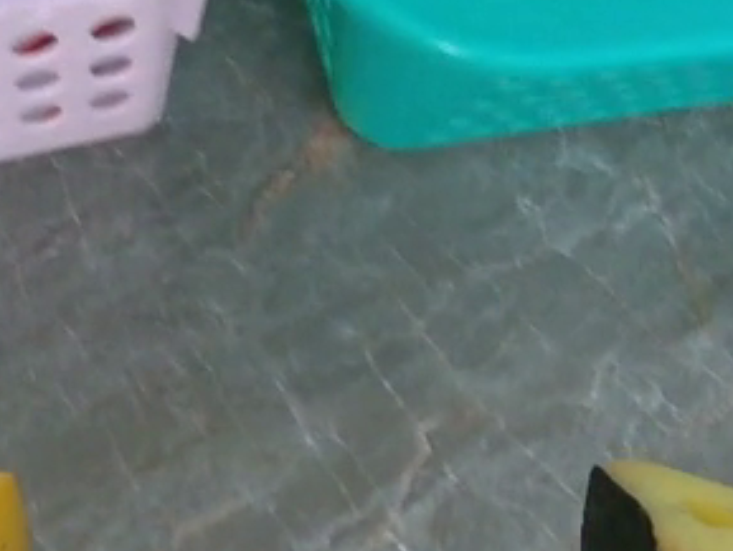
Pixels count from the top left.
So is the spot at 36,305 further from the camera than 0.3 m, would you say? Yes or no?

no

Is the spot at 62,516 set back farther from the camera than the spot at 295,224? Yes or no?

no

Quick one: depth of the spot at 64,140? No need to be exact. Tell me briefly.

About 0.22 m.

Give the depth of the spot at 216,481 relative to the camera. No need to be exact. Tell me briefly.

That's 0.21 m.

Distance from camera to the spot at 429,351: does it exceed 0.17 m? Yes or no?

yes

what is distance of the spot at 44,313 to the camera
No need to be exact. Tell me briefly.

It's about 0.21 m away.

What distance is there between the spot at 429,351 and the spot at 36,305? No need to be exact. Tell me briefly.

Straight line: 0.09 m.

